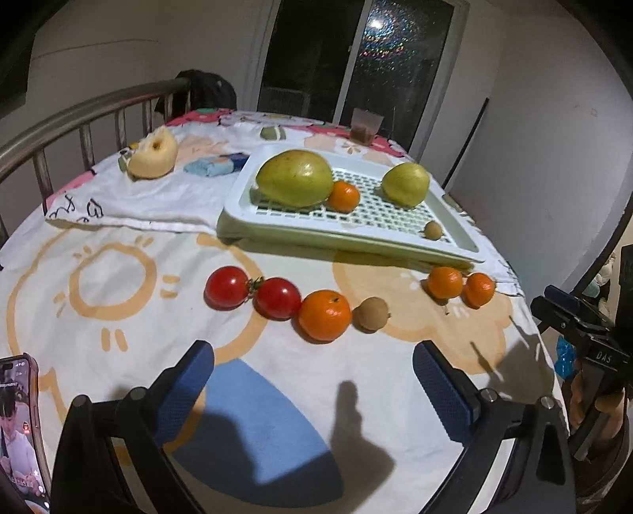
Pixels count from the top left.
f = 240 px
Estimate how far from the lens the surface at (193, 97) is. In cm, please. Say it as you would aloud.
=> Sixty-eight centimetres.
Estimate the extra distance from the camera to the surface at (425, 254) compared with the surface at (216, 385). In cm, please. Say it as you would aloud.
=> Eleven centimetres.
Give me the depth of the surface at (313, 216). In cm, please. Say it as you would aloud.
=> Twenty-seven centimetres.
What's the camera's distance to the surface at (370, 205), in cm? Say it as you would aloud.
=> Thirty-two centimetres.
